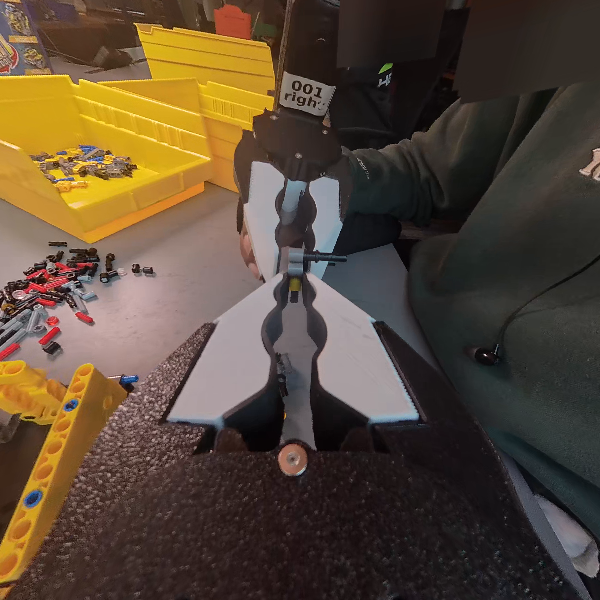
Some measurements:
<question>From the viewpoint of this shot, is the spot at (219, 117) under 100cm away?</question>
<answer>yes</answer>
<question>From the viewpoint of this shot, is the spot at (486, 426) under 30cm away?</question>
<answer>yes</answer>
<question>From the viewpoint of this shot, is the spot at (24, 438) under 26cm away?</question>
<answer>yes</answer>
